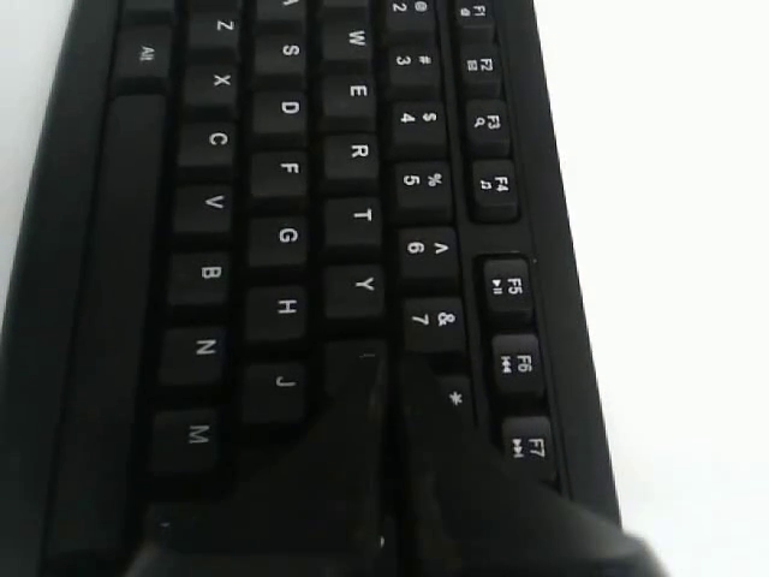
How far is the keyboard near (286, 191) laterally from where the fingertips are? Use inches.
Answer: The lateral offset of the keyboard near (286, 191) from the gripper fingertips is 1 in left.
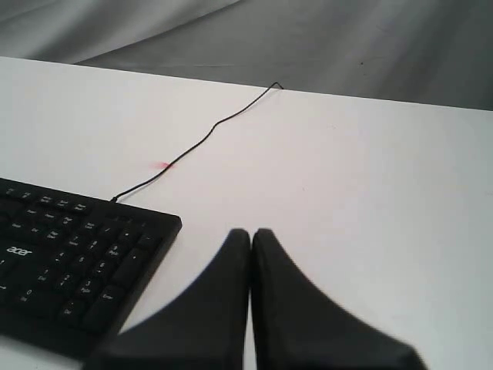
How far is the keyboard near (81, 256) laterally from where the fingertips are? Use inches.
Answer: The lateral offset of the keyboard near (81, 256) from the gripper fingertips is 5 in left.
